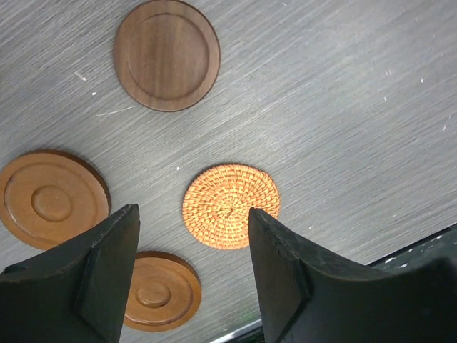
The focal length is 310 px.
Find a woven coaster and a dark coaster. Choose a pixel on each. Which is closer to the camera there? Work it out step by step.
Woven coaster: at (230, 206), depth ≈ 31.5 cm
Dark coaster: at (166, 53), depth ≈ 25.7 cm
Depths: 25.7 < 31.5
Closer to the camera: dark coaster
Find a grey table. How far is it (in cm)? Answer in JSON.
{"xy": [352, 107], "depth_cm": 28.6}
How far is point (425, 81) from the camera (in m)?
0.279
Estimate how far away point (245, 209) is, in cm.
31.8
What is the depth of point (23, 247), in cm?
33.0
